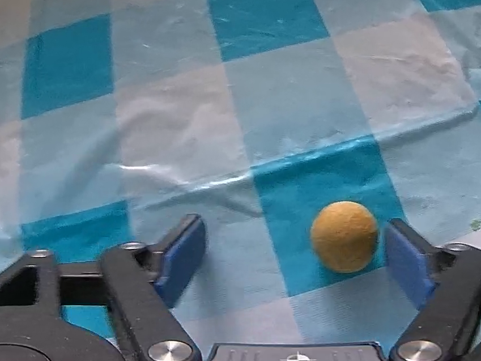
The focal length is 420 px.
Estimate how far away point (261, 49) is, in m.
0.209
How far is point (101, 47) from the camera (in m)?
0.209
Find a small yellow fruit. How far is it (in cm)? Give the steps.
Pixel: (344, 236)
Edge pixels: (344, 200), (344, 274)
Size in the image = 274 − 200 = 74 px
True size ≈ 2.8 cm
Distance = focal length × true size / size in the image = 420 × 2.8 / 74 = 15.9 cm
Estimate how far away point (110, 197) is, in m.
0.173
